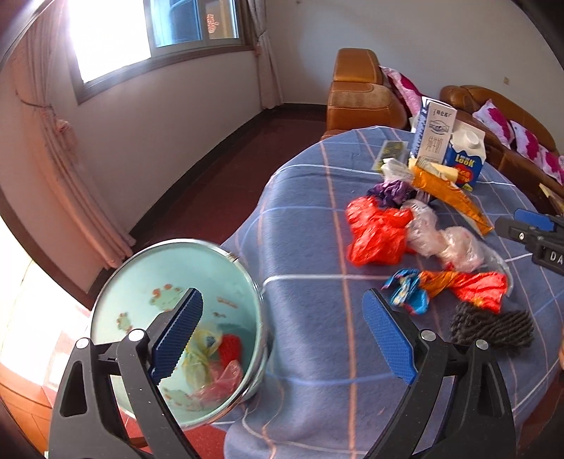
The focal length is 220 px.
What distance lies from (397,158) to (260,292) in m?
0.30

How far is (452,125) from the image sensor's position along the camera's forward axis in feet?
0.78

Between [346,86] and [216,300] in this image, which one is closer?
[216,300]

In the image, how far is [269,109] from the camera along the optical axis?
2.21m

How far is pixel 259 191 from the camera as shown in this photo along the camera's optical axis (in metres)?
1.35

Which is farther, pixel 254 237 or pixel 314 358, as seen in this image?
pixel 254 237

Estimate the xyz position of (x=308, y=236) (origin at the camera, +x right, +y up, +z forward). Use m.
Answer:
(0.027, -0.004, 0.225)

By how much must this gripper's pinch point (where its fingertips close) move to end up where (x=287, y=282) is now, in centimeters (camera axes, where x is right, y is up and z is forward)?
(0.5, -1.0, 6.0)

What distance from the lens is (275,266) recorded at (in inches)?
8.06

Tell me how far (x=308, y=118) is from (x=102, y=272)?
7.884 feet

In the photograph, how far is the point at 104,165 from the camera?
2.458 feet

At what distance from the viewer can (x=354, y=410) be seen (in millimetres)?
110

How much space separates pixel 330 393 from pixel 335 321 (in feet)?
0.19

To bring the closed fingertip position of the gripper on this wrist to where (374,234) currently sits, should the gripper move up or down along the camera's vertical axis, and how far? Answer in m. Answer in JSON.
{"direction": "up", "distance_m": 0.032}

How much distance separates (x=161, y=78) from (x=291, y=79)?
1.68m

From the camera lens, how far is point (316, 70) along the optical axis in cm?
193.4

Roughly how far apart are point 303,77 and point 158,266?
257.3cm

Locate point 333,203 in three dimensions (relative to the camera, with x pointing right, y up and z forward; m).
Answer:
(0.063, 0.035, 0.261)

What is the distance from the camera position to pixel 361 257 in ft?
0.60

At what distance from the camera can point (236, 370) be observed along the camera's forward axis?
0.760ft

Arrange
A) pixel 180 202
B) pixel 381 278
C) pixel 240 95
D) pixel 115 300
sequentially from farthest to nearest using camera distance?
pixel 240 95
pixel 180 202
pixel 115 300
pixel 381 278

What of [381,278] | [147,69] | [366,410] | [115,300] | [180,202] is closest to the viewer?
[366,410]

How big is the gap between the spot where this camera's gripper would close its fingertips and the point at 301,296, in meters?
0.06

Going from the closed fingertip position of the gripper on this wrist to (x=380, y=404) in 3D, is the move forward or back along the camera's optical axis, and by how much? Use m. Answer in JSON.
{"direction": "back", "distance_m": 0.022}

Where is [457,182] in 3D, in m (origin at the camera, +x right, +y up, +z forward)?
(0.309, 0.088, 0.284)

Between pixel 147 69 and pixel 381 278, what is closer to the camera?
pixel 381 278

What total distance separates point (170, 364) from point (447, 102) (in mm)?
2644
